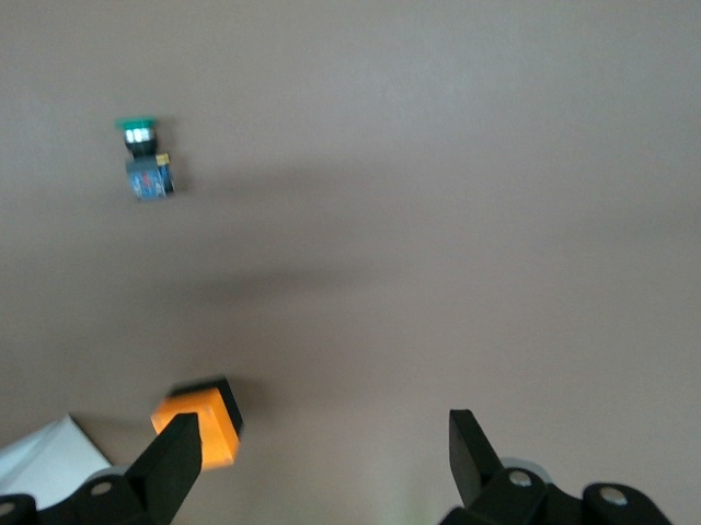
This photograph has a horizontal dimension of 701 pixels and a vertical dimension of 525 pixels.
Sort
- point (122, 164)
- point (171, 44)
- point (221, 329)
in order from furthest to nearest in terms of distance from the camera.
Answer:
point (221, 329) → point (122, 164) → point (171, 44)

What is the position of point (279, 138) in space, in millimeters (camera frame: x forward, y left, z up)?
(442, 76, 132)

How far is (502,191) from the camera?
1.516 ft

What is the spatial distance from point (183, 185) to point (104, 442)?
1.200ft

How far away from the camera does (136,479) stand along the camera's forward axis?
4.46 inches

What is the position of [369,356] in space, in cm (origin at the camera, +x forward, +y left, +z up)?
(52.3, -2.0, -11.3)

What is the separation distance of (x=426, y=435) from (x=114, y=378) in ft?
1.33

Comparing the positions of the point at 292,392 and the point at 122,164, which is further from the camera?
the point at 292,392

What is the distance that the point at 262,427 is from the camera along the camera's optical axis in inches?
21.76

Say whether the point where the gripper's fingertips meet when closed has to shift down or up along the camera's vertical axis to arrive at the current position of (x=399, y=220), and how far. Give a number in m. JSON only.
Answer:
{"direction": "up", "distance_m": 0.108}

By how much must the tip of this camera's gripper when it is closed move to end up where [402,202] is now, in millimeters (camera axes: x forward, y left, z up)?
(301, -65, 127)

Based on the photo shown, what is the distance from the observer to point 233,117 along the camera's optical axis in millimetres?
435

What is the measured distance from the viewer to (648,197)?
1.529ft

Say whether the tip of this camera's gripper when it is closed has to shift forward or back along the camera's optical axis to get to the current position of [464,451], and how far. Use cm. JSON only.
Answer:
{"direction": "back", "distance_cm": 3.7}

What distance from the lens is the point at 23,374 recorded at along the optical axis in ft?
1.71

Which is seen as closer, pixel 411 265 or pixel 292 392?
pixel 411 265

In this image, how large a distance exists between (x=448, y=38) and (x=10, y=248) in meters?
0.53

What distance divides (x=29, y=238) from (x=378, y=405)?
45.4cm

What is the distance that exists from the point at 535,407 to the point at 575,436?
7.9cm

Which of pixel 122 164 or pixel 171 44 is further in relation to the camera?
pixel 122 164

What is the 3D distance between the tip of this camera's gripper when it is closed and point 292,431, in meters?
0.43

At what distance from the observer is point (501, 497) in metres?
0.10

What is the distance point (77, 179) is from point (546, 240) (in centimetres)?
52.1

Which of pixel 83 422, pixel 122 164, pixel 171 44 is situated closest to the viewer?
pixel 171 44

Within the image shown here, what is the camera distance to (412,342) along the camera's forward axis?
1.698ft

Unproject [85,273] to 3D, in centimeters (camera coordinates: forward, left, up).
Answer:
(48.4, 30.8, -1.1)

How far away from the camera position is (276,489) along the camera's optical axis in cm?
58.6
